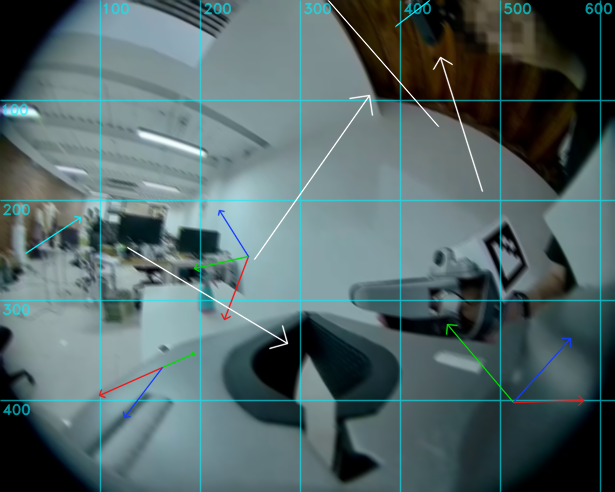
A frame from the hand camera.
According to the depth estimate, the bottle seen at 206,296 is 0.59 meters from the camera.
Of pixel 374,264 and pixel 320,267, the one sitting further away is pixel 320,267.
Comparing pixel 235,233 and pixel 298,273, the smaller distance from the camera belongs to pixel 298,273.
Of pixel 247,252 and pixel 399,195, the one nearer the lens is pixel 399,195.
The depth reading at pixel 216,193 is 2.82 meters.
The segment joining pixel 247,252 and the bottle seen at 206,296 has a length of 1.58 meters.
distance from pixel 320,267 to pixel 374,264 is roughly 0.51 meters
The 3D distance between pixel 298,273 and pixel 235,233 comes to 1.48 meters.
